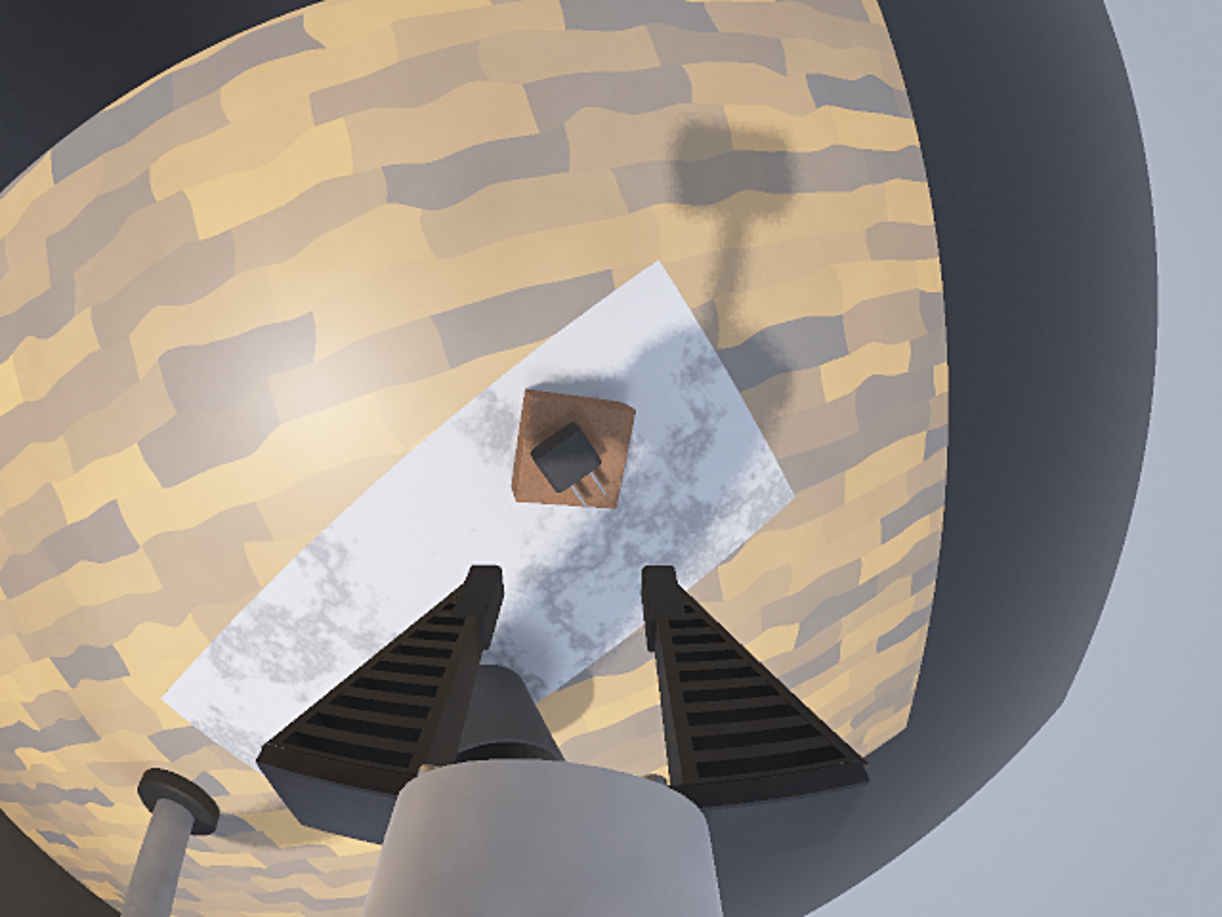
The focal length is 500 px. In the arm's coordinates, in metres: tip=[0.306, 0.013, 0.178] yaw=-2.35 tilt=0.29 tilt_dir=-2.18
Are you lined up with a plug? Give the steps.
Plug: pixel (568, 459)
Spot straight below the gripper: (512, 447)
Gap right in the image ~ 0.023 m
Gap up in the image ~ 0.005 m (measured parallel to the ground, though from here the point appears below the landing spot)
Image right, in the arm's axes = (cos(yaw), sin(yaw)) = (cos(-2.35), sin(-2.35)) = (-0.703, -0.711)
Image up, in the arm's axes = (-sin(yaw), cos(yaw)) = (0.711, -0.703)
Move = gap right * image right + gap up * image up = 0.023 * (-0.703, -0.711) + 0.005 * (0.711, -0.703) = (-0.013, -0.020) m
New position = tip + move = (0.306, 0.013) + (-0.013, -0.020) = (0.293, -0.007) m
Length of the move = sqrt((-0.013)**2 + (-0.020)**2) = 0.024 m
Lined up (within 0.02 m)? 0.024 >= 0.02, so no
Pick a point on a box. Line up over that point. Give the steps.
Box: pixel (600, 430)
Spot straight below the gripper: (512, 447)
Gap right in the image ~ 0.047 m
Gap up in the image ~ 0.014 m
Image right, in the arm's axes = (cos(yaw), sin(yaw)) = (cos(-2.35), sin(-2.35)) = (-0.703, -0.711)
Image up, in the arm's axes = (-sin(yaw), cos(yaw)) = (0.711, -0.703)
Move = gap right * image right + gap up * image up = 0.047 * (-0.703, -0.711) + 0.014 * (0.711, -0.703) = (-0.023, -0.043) m
New position = tip + move = (0.306, 0.013) + (-0.023, -0.043) = (0.283, -0.030) m
Length of the move = sqrt((-0.023)**2 + (-0.043)**2) = 0.049 m
Lined up to begin with (within 0.02 m)? 0.049 >= 0.02, so no
